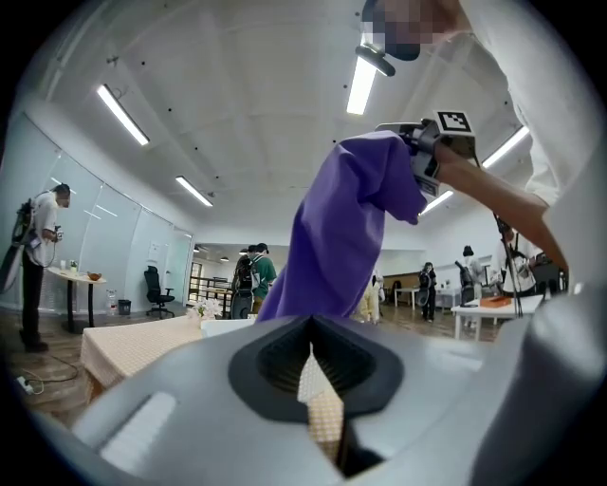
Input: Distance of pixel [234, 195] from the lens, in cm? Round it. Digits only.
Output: 421
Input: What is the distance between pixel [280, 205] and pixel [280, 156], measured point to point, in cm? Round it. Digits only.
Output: 172
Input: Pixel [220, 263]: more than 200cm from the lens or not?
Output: Yes.
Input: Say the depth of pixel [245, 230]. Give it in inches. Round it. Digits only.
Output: 164
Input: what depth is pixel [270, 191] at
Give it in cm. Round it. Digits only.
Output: 411
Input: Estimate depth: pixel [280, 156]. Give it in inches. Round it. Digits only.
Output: 113
